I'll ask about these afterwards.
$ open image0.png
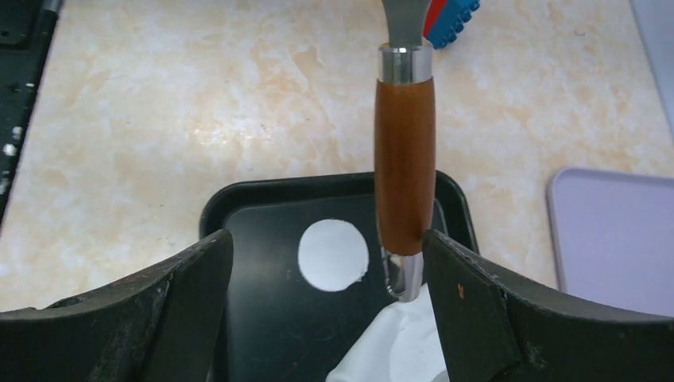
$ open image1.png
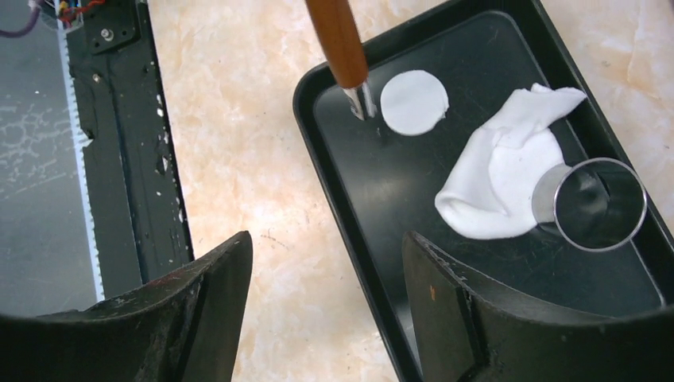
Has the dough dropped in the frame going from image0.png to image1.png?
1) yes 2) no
2
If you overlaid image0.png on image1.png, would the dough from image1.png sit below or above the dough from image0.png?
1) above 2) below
1
